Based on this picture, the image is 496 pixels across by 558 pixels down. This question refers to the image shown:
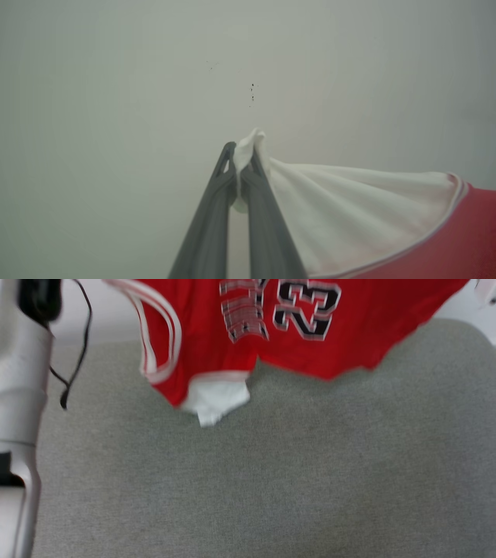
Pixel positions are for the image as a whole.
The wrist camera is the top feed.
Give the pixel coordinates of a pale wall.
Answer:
(116,96)

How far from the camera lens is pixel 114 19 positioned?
414 millimetres

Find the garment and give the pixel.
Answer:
(348,209)

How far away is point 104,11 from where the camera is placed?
411 millimetres

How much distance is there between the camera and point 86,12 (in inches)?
16.01
